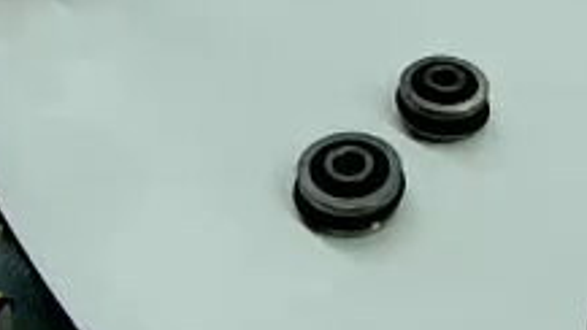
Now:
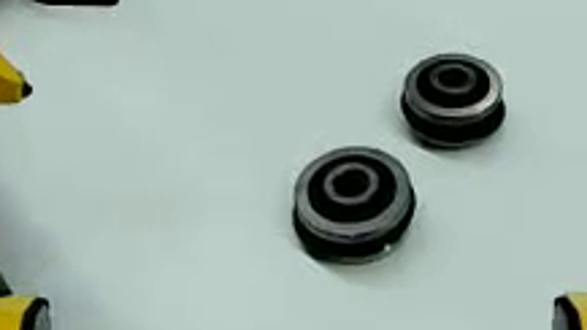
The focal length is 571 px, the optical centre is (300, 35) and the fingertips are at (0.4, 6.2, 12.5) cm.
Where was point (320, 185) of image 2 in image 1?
[321, 163]
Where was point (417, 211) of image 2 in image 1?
[407, 194]
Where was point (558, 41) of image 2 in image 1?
[544, 52]
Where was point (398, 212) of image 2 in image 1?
[390, 193]
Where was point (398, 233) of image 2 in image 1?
[389, 212]
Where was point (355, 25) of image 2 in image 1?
[355, 24]
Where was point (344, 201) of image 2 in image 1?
[342, 178]
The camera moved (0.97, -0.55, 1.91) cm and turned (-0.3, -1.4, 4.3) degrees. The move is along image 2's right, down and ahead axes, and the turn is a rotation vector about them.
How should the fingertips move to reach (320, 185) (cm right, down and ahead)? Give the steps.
Match in image 1: (321, 163)
Lens distortion: small
With the camera's turn undone = (321, 163) rotated by (0.3, 1.4, -4.3) degrees = (344, 158)
Parallax in y = 158 - 185 = -27 px
Pixels from centre = 158 - 35 = 123 px
Depth = (focal length * move down - pixels from centre * move ahead) / parallax = (571 * (-0.55) - 123 * 1.91) / (-27) = (-314.05 - 234.93) / (-27) = -548.98 / (-27) = 20.3 cm
Right of the camera ≈ 0.7 cm
Down from the camera ≈ 5.5 cm
Offset = (right, down, depth) - fingertips = (0.7, 5.5, 20.3) - (0.4, 6.2, 12.5) = (0.3, -0.7, 7.8) cm
If I closed now, would that point be between the fingertips? no
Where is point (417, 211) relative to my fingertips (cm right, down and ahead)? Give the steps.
Match in image 1: (407, 194)
Lens distortion: too large to triangulate
Depth by eye ≈ 20.4 cm
Right of the camera ≈ 4.4 cm
Down from the camera ≈ 6.6 cm
Offset = (right, down, depth) - fingertips = (4.4, 6.6, 20.4) - (0.4, 6.2, 12.5) = (4.0, 0.4, 7.9) cm
If I closed now, would that point be between the fingertips? no
